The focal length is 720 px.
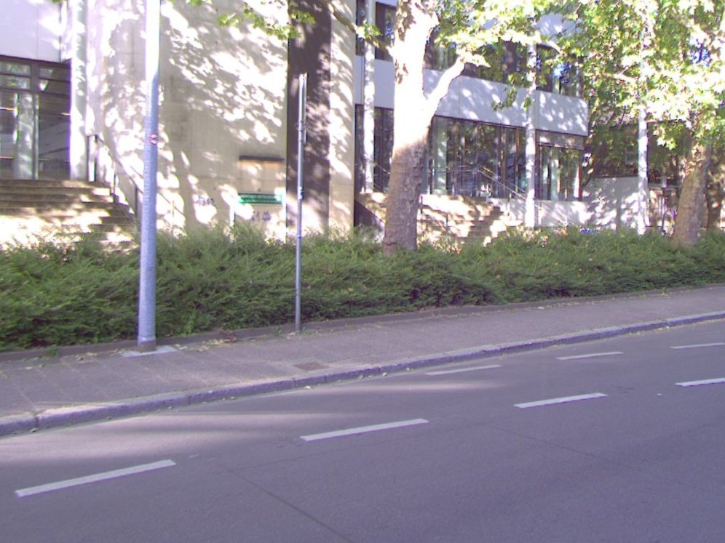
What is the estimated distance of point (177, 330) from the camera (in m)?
8.68

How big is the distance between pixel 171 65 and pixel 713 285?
13282 millimetres

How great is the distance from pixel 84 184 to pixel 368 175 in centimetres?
813

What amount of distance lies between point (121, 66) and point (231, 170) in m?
3.33

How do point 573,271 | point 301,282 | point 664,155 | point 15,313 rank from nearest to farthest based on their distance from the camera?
point 15,313
point 301,282
point 573,271
point 664,155

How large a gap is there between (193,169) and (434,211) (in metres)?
7.20

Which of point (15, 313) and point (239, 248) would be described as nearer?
point (15, 313)

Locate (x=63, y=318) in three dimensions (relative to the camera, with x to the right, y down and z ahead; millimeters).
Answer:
(-3209, 481, 7997)

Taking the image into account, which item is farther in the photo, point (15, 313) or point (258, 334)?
point (258, 334)

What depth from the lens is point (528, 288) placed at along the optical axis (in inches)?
493

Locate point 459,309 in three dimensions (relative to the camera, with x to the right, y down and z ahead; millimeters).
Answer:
(1518, 568, 11277)

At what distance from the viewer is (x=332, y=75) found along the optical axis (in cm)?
1920

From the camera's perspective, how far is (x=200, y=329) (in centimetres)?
878

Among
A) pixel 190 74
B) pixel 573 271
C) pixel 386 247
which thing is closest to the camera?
pixel 386 247

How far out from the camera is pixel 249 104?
17.8 meters

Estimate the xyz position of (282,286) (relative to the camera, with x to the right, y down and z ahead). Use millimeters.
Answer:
(-1037, 178, 9571)

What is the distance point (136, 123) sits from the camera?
54.4 ft

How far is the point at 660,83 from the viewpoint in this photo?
1665 cm

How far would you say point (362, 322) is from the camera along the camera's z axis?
10.1m

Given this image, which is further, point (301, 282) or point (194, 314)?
point (301, 282)

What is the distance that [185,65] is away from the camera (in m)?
16.8

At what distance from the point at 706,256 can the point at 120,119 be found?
45.2 ft

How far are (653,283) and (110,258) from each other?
1069cm
